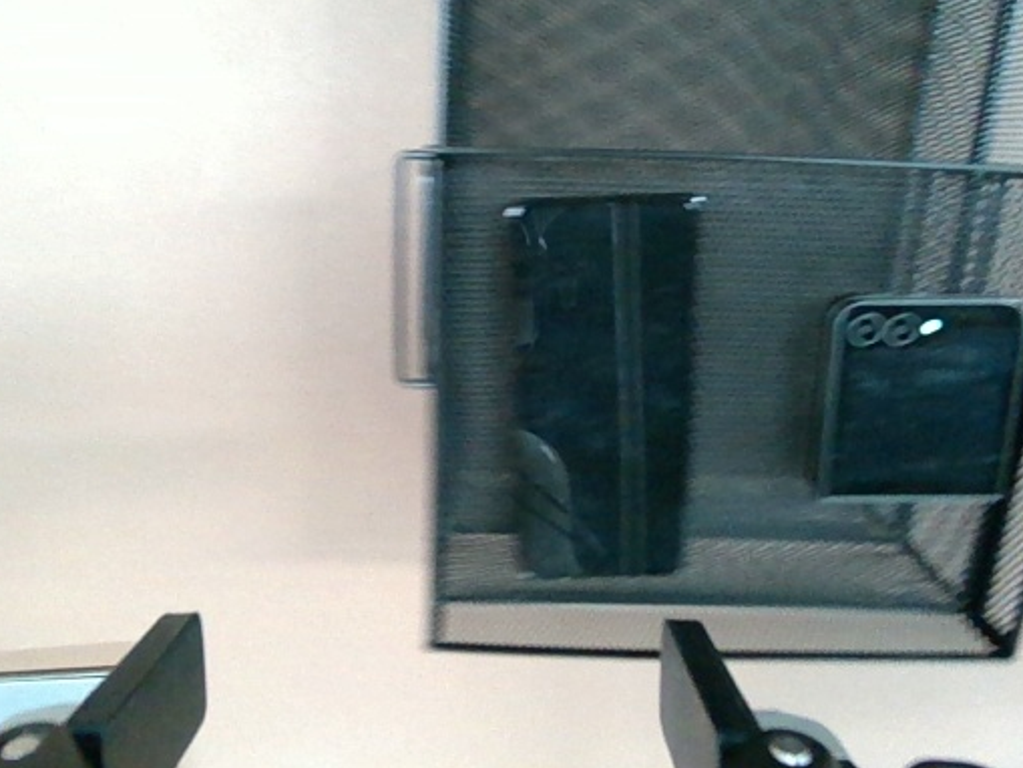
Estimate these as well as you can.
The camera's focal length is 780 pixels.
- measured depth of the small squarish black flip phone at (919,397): 30.8 centimeters.
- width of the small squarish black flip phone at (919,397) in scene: 7.7 centimeters.
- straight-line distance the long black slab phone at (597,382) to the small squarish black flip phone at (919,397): 13.0 centimeters.
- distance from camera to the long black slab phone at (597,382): 30.3 centimeters.
